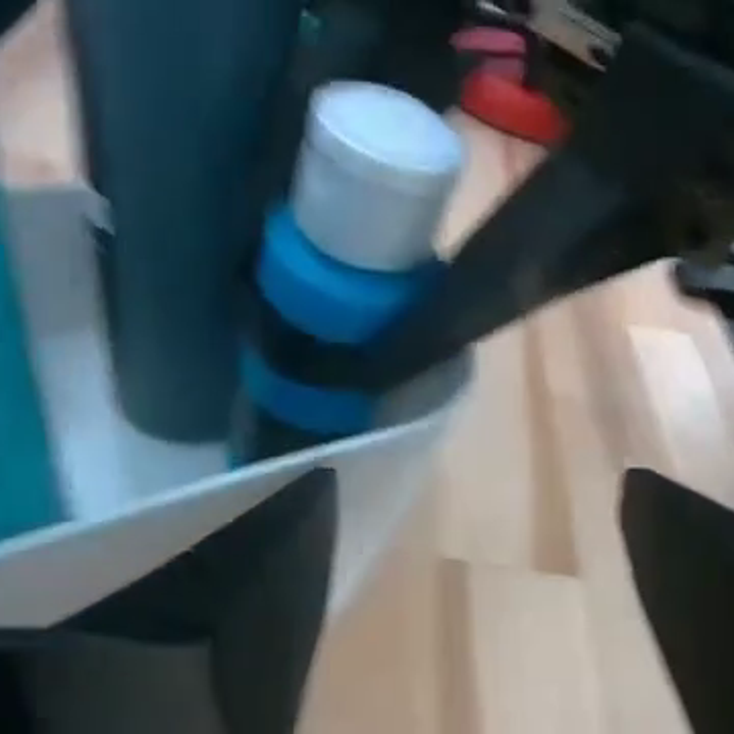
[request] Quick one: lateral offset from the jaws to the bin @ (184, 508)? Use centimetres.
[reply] 4.7 left
